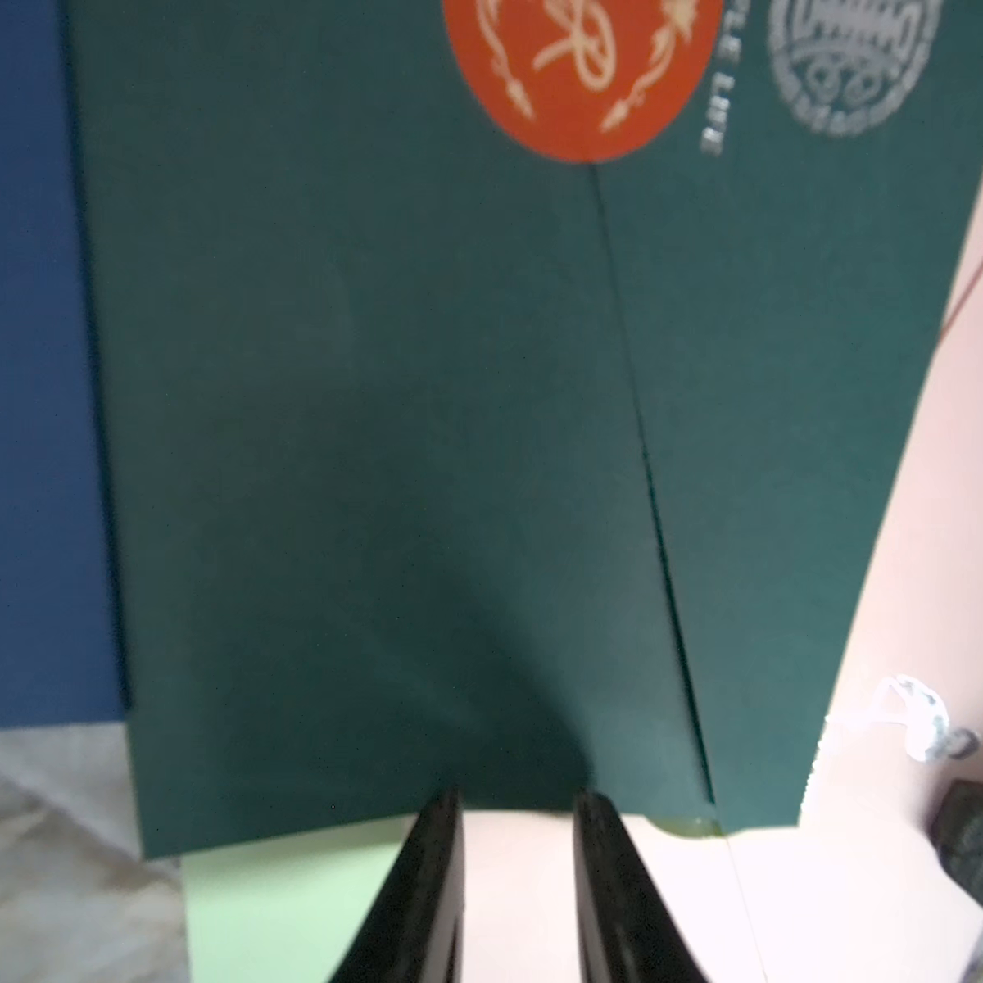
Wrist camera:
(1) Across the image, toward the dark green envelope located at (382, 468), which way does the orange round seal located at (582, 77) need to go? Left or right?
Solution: left
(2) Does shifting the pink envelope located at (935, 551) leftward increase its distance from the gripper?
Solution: no
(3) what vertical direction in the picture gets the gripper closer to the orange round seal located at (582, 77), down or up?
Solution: up
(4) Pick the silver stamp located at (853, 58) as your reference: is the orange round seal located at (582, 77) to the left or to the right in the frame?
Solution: left
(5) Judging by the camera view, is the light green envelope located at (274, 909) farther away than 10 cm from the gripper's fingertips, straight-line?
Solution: no
